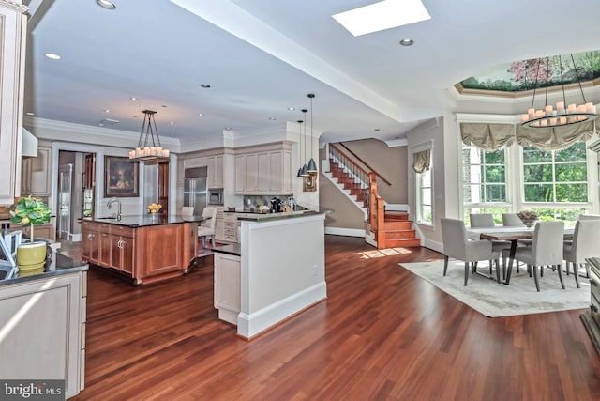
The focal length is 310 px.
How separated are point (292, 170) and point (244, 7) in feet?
14.8

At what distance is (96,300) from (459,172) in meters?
6.69

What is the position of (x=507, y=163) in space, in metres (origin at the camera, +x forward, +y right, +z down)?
(6.78, 4.53, -0.80)

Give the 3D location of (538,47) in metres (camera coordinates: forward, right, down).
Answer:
(3.97, 3.05, -1.95)

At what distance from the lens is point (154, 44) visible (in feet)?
10.8

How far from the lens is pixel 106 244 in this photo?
16.1ft

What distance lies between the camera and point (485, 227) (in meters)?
5.25

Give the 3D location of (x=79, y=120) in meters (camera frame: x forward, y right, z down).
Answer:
(6.76, -4.80, -1.73)

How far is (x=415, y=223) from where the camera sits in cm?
770

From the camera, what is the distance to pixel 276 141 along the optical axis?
7.34 meters

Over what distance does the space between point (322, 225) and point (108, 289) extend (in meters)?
2.99

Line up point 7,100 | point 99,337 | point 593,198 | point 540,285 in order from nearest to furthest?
1. point 7,100
2. point 99,337
3. point 540,285
4. point 593,198

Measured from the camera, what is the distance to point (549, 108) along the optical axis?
409 cm

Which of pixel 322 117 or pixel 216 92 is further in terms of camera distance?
pixel 322 117

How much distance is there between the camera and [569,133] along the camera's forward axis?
6.00 meters

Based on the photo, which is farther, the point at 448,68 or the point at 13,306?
the point at 448,68

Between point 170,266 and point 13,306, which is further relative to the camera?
point 170,266

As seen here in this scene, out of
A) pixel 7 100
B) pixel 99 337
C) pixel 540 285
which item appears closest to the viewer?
pixel 7 100

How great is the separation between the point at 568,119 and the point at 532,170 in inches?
103

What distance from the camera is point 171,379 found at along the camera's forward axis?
2.17 meters

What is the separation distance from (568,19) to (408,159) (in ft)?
16.4

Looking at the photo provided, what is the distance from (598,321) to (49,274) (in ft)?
13.5

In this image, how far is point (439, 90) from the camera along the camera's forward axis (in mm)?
5500
